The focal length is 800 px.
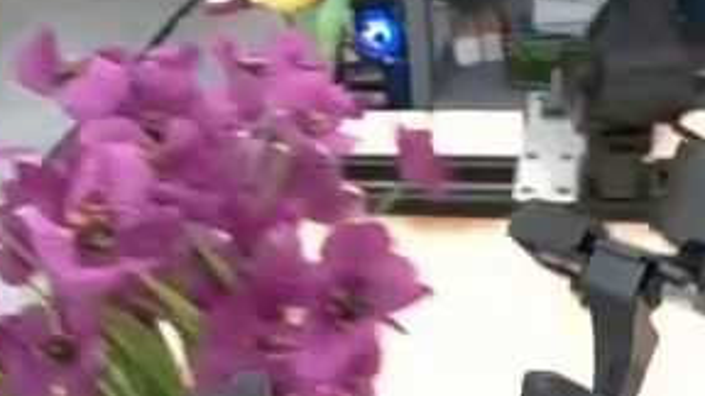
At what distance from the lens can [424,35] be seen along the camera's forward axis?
89.11 inches

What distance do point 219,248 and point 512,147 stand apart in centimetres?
64.5

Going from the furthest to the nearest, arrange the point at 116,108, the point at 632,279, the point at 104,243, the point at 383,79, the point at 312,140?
the point at 383,79 > the point at 632,279 > the point at 312,140 > the point at 116,108 > the point at 104,243

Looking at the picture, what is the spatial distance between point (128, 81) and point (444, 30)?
261.1 cm

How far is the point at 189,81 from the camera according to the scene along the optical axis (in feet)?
0.630

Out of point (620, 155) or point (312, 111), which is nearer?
point (312, 111)

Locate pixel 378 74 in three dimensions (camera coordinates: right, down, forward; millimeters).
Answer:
(71, -354, 2355)

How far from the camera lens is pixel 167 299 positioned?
184mm

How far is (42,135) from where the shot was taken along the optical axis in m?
2.844

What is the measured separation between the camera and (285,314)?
18.5 centimetres

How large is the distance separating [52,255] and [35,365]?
0.076m

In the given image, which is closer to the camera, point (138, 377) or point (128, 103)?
point (128, 103)

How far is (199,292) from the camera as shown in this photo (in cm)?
18.4

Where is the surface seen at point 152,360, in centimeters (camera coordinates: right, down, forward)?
(-5.9, 4.8, 22.7)

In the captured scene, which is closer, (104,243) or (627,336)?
(104,243)

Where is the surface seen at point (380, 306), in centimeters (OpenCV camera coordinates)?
(0.6, 2.4, 17.3)

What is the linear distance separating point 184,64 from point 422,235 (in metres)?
0.521

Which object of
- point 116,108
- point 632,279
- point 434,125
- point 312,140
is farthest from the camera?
point 434,125

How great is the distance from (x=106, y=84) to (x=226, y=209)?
0.126 ft

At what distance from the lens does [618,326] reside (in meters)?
0.308

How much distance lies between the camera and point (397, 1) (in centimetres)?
229.6

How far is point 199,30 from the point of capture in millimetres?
3456

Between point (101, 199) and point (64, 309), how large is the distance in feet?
0.226
